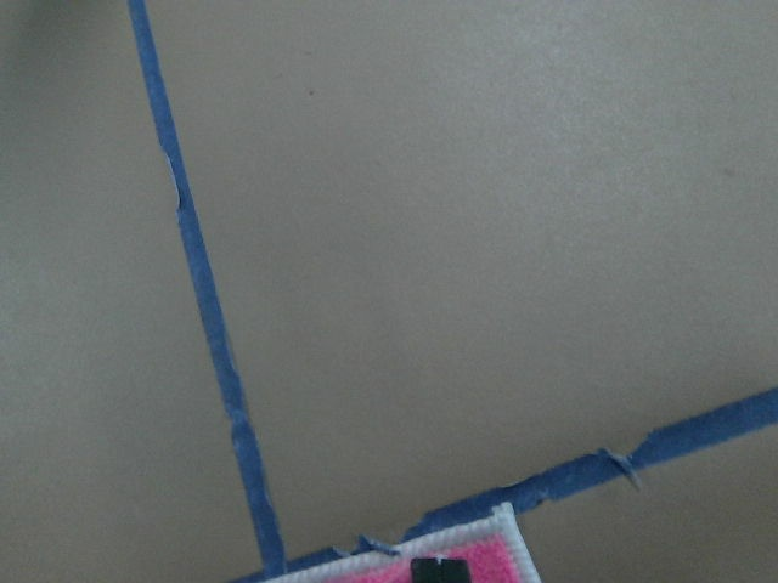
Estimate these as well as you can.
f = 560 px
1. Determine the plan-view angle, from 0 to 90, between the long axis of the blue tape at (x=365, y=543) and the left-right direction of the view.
approx. 0 deg
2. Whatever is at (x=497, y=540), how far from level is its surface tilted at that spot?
approx. 4 deg
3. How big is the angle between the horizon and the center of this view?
approx. 68 deg
